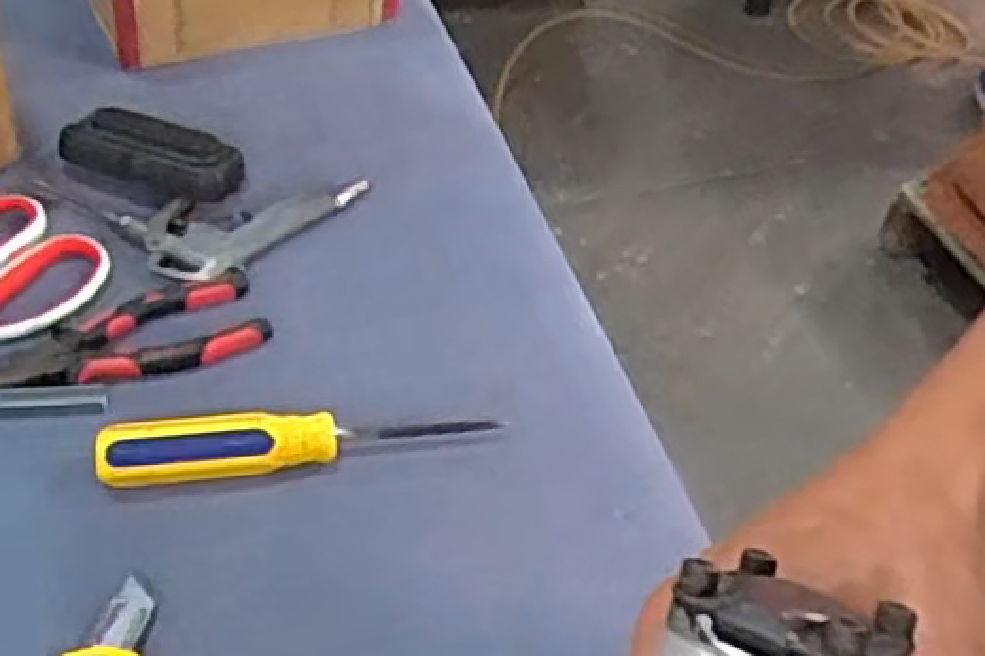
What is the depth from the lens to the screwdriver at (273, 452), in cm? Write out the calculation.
Edges: (93, 457), (501, 423)
True size across the view ~ 20.1 cm
Apparent size = sqrt((501 - 93)**2 + (457 - 423)**2) = 409 px
Focal length ~ 1200 px
Distance = focal length * true size / apparent size = 1200 * 20.1 / 409 = 59.0 cm
